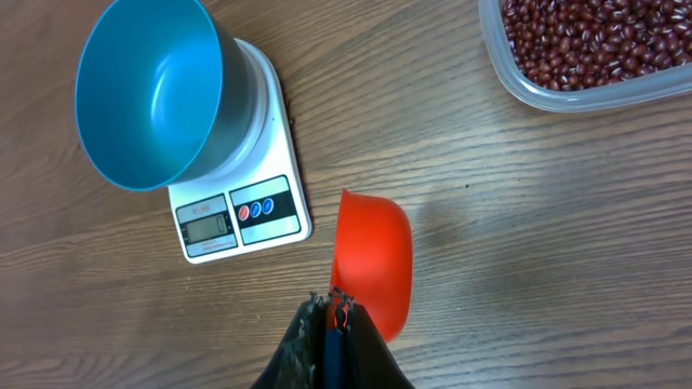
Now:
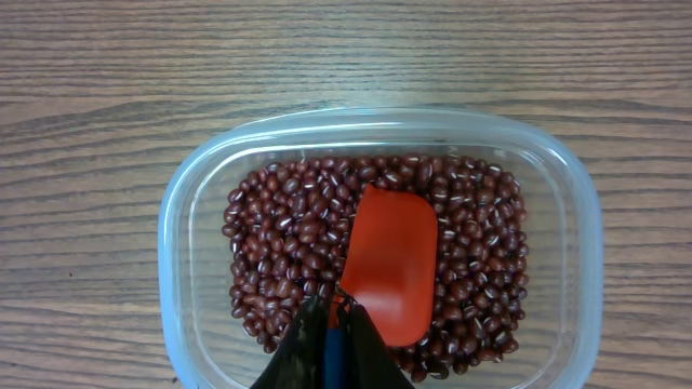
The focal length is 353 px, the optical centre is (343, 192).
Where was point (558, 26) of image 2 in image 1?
out of view
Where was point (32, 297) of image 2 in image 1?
[357, 154]
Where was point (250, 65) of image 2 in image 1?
out of view
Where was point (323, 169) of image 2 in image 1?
out of view
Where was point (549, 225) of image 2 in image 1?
out of view
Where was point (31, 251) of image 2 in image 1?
[351, 125]
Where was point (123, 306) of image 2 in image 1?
[418, 142]
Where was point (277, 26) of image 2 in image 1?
out of view
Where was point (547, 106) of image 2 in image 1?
out of view
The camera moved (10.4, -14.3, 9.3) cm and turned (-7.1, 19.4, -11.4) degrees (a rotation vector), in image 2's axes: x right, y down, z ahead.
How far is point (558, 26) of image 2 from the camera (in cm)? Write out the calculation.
In image 1: out of view, so can't triangulate
Estimated depth ≈ 18.6 cm
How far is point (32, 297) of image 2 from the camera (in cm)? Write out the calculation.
In image 1: (357, 154)
Lens distortion: small
Corrected for the turn = (357, 154) rotated by (7.1, -19.4, 11.4) degrees = (246, 98)
Disparity in x = 246 − 32 = 214 px
Pixels from centre = 246 − 343 = -97 px
Depth = (focal length × move right − pixels from centre × move ahead) / disparity = (353 × 10.4 − (-97) × 9.3) / 214 = (3671.2 − (-902.1)) / 214 = 4573.3 / 214 = 21.4 cm
